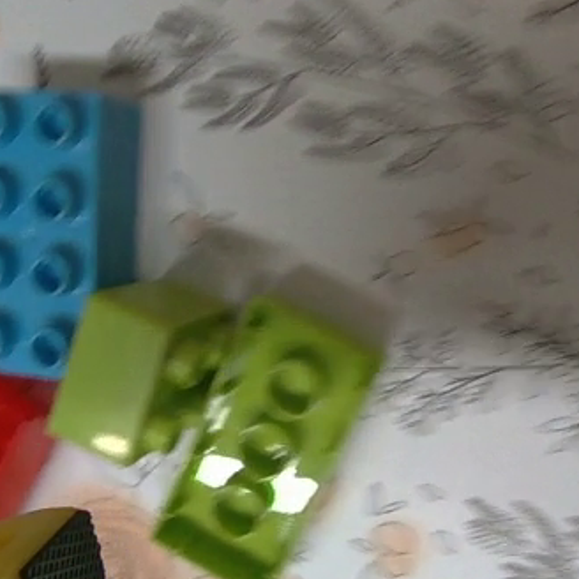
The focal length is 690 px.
Which way, left or right, is the correct direction to pan the camera to centre the blue brick at pixel (52,195)?
Left.
If the picture were rotated 270 degrees clockwise, would the blue brick at pixel (52,195) appear below or above the green brick at pixel (290,389)?
Below.
If the items were listed from top to bottom as they appear in the image, would the blue brick at pixel (52,195) come after the green brick at pixel (290,389)?
No.
